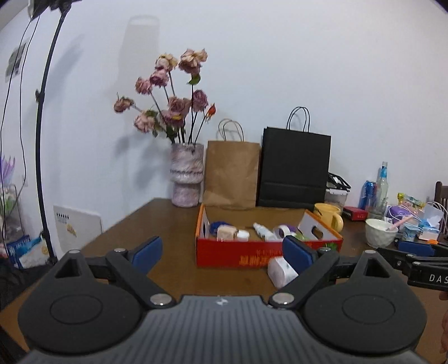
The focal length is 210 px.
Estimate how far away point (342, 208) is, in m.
0.734
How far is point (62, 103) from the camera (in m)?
0.860
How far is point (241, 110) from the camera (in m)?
0.798
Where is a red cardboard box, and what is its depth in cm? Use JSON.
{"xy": [254, 253], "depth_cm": 39.2}
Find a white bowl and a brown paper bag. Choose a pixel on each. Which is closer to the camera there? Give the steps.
White bowl: at (378, 238), depth: about 46.9 cm
Brown paper bag: at (231, 162), depth: about 78.1 cm
Depths: 46.9 < 78.1
Closer to the camera: white bowl
